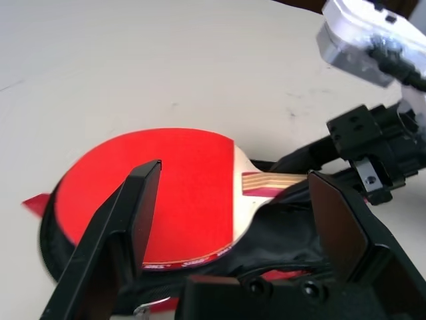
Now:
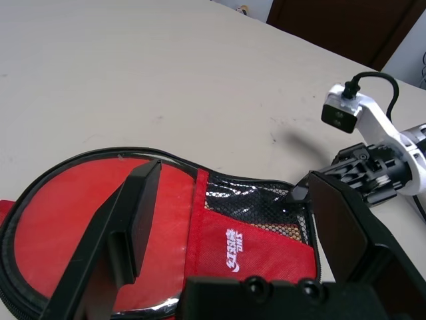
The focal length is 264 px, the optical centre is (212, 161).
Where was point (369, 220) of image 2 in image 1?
on the gripper
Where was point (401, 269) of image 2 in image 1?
on the gripper
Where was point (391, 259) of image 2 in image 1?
on the gripper
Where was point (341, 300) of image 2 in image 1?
on the gripper
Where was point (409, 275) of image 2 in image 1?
on the gripper
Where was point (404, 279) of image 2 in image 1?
on the gripper
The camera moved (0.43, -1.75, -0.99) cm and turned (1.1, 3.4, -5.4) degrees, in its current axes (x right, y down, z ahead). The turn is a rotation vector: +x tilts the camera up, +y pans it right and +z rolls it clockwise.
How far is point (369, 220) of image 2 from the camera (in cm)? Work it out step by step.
Same point in image 1: it moves with the camera, so can't triangulate
Depth ≈ 8.6 cm
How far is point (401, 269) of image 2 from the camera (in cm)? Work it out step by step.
Same point in image 1: it moves with the camera, so can't triangulate
Depth ≈ 7.2 cm
